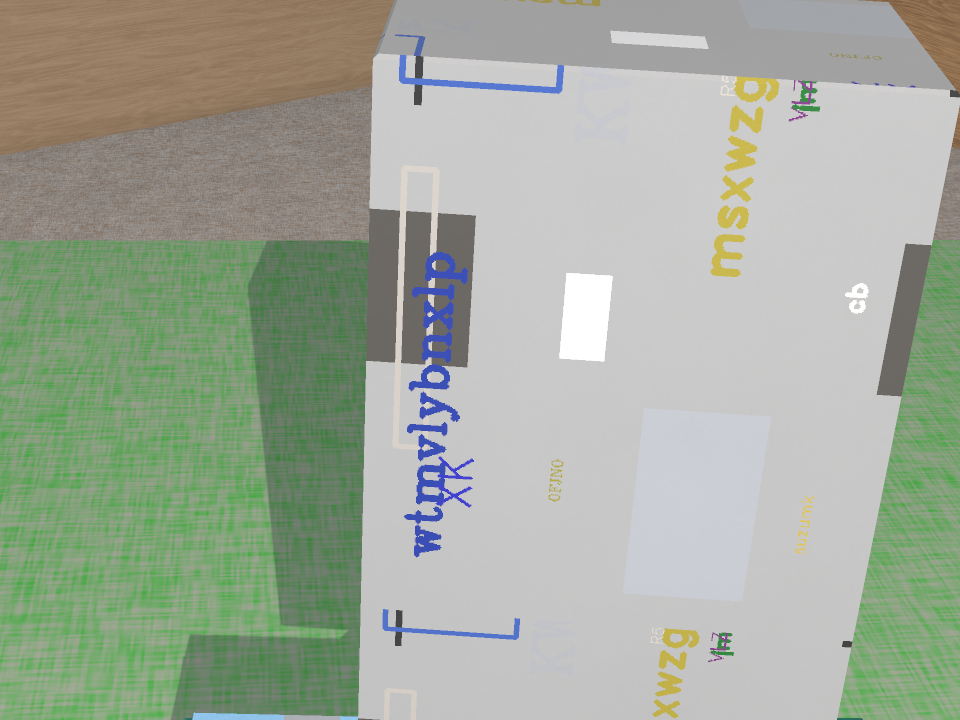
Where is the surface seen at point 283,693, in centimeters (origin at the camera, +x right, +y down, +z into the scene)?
(-8.0, 13.5, 63.2)

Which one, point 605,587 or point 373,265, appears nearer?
point 373,265

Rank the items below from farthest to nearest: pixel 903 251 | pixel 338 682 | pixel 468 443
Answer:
pixel 338 682, pixel 468 443, pixel 903 251

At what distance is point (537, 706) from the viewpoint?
326mm

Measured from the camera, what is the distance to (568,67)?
26.4 cm

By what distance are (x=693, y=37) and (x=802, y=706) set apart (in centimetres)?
13.9

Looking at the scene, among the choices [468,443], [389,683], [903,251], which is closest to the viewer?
[903,251]

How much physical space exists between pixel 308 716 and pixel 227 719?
2.3cm

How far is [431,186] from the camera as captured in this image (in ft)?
0.900

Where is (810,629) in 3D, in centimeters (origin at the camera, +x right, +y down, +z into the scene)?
(6.7, 5.4, 31.4)

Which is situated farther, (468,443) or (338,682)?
(338,682)

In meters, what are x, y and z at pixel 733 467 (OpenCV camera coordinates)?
(0.048, 0.021, 0.297)

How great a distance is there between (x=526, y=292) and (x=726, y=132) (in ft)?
0.150

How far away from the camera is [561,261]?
28.0 centimetres

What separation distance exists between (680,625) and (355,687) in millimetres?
345

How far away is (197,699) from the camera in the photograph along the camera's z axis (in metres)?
0.626

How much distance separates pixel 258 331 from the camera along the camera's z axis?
92.4cm

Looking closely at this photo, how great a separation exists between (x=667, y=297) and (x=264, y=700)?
39.5cm

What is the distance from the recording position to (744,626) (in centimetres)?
31.4

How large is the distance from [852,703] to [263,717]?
0.294 metres

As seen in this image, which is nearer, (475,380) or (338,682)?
(475,380)

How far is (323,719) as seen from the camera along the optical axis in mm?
452

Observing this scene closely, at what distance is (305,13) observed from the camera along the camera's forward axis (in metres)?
3.916
